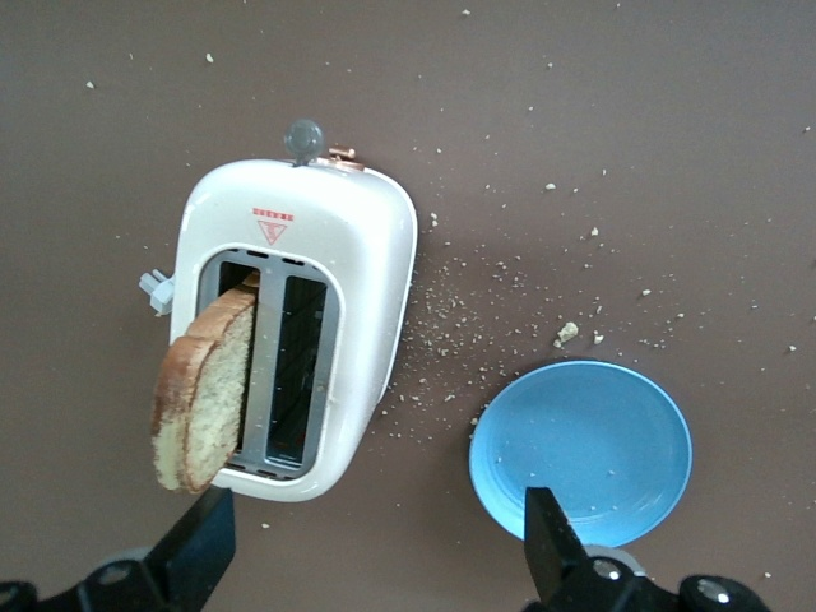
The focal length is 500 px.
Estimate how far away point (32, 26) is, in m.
0.419
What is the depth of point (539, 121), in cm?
39.8
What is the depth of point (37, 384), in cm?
51.3
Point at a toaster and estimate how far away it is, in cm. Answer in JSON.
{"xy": [324, 228], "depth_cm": 27.6}
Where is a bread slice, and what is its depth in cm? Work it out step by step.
Position in the image: (202, 376)
Edge pixels: (185, 488), (214, 301)
Span in the image = √((214 − 185)² + (488 − 301)²) = 189 px
Actual span ≈ 10.2 cm
Depth = focal length × actual span / span in the image = 500 × 10.2 / 189 = 27.0 cm
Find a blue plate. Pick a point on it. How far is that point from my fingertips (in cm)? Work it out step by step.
Where the fingertips would meet: pixel (381, 498), depth ≈ 16.4 cm
Blue plate: pixel (588, 430), depth ≈ 45.8 cm
Forward = object depth − fingertip depth = 45.8 − 16.4 = 29.4 cm
Right of the fingertips ≈ 17.4 cm
Down from the fingertips ≈ 4.8 cm
Distance = √(forward² + right² + down²) = √(29.4² + 17.4² + 4.8²) = 34.5 cm
